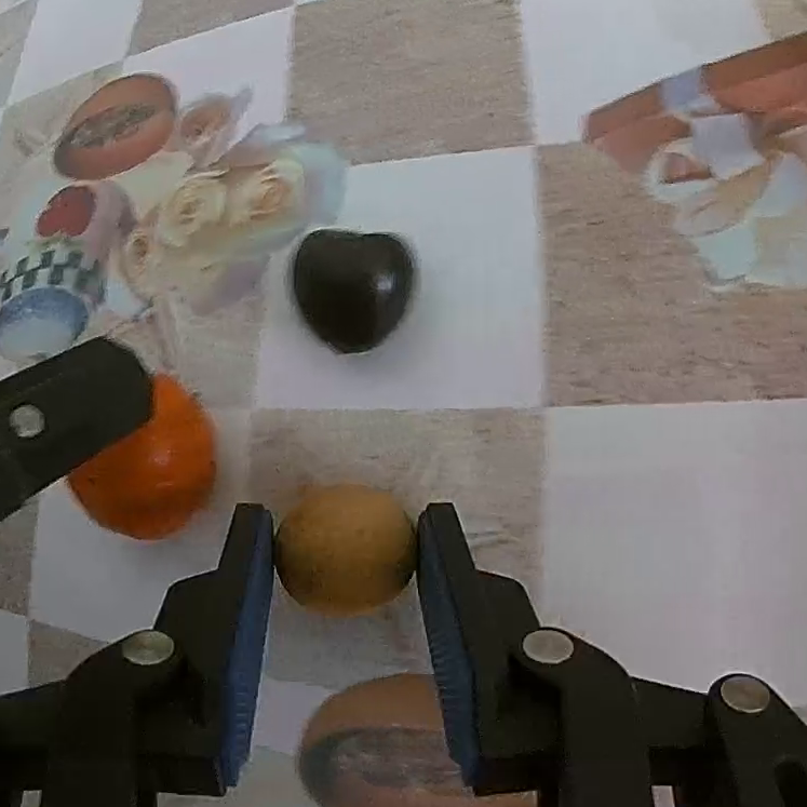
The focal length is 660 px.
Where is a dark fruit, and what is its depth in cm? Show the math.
Position in the image: (354, 281)
Endpoints: (347, 353), (356, 232)
Size in the image = sqrt((356 - 347)**2 + (353 - 232)**2) = 121 px
True size ~ 2.5 cm
Depth = focal length * true size / size in the image = 660 * 2.5 / 121 = 13.6 cm
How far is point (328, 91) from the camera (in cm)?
17.1
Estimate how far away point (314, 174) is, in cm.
16.5
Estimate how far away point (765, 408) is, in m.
0.112
